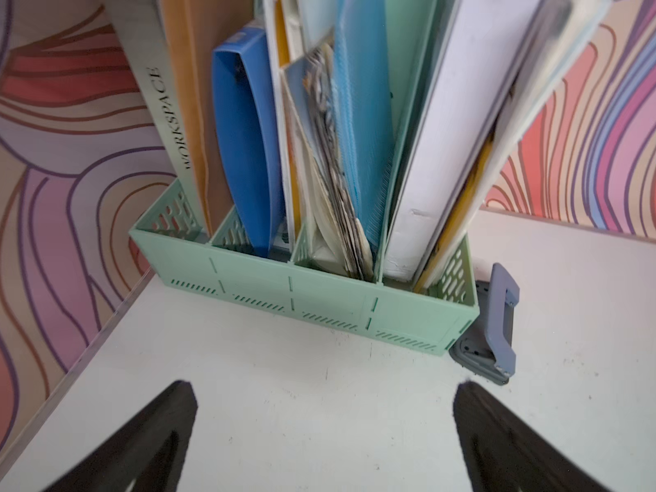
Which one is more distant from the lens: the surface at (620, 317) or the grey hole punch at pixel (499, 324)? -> The surface at (620, 317)
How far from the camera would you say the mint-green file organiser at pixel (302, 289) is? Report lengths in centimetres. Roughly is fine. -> 26 centimetres
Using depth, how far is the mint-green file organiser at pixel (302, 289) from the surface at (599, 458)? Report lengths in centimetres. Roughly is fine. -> 29 centimetres
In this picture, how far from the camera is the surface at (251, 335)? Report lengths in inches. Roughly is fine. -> 12 inches
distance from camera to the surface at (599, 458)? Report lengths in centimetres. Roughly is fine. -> 25 centimetres
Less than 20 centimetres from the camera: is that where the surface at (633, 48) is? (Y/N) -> N
